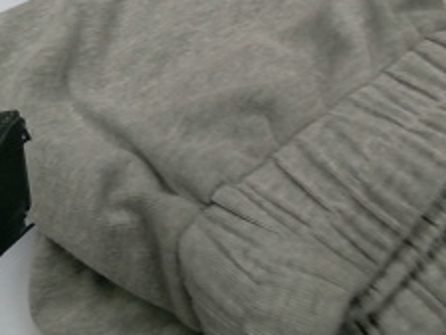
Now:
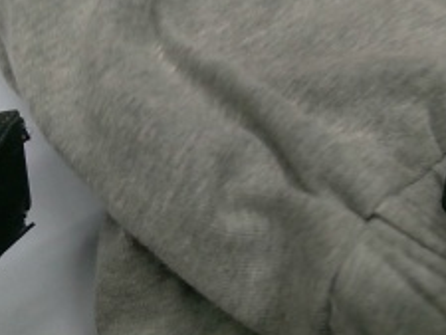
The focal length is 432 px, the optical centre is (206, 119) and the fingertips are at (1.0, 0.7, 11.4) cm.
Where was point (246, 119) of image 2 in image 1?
[130, 146]
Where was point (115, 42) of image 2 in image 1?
[30, 101]
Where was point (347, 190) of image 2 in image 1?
[190, 186]
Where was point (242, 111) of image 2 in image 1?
[130, 141]
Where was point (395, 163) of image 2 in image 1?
[243, 157]
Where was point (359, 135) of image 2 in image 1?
[221, 143]
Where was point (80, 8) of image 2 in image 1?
[8, 79]
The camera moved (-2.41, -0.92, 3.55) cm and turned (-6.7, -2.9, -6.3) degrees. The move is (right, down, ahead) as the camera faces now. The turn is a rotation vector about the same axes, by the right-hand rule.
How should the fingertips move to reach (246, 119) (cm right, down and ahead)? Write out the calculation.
Match in image 1: (130, 146)
Lens distortion: small
With the camera's turn undone = (130, 146) rotated by (6.7, 2.9, 6.3) degrees = (153, 88)
Shift in x = 153 - 246 = -93 px
Pixels from centre = 153 - 206 = -53 px
Depth = (focal length × move right - pixels from centre × move ahead) / shift = (432 × (-2.41) - (-53) × 3.55) / (-93) = (-1041.12 - (-188.15)) / (-93) = -852.97 / (-93) = 9.2 cm
Right of the camera = (x - centre x) × depth / focal length = (246 - 206) × 9.2 / 432 = 0.9 cm
Down from the camera = (y - centre y) × depth / focal length = (119 - 119) × 9.2 / 432 = 0.0 cm
From the fingertips = (right, down, depth) - fingertips = (0.9, 0.0, 9.2) - (1.0, 0.7, 11.4) = (-0.1, -0.7, -2.2) cm
Would the fingertips close on that exact spot? maybe
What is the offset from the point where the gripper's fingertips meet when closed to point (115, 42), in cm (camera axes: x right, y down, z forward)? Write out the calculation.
Match in image 1: (30, 101)
Lens distortion: small
With the camera's turn undone = (30, 101) rotated by (6.7, 2.9, 6.3) degrees = (58, 33)
Shift in x = 58 - 115 = -57 px
Pixels from centre = 58 - 206 = -148 px
Depth = (focal length × move right - pixels from centre × move ahead) / shift = (432 × (-2.41) - (-148) × 3.55) / (-57) = (-1041.12 - (-525.4)) / (-57) = -515.72 / (-57) = 9.0 cm
Right of the camera = (x - centre x) × depth / focal length = (115 - 206) × 9.0 / 432 = -1.9 cm
Down from the camera = (y - centre y) × depth / focal length = (42 - 119) × 9.0 / 432 = -1.6 cm
From the fingertips = (right, down, depth) - fingertips = (-1.9, -1.6, 9.0) - (1.0, 0.7, 11.4) = (-2.9, -2.3, -2.4) cm
Would the fingertips close on that exact spot? no
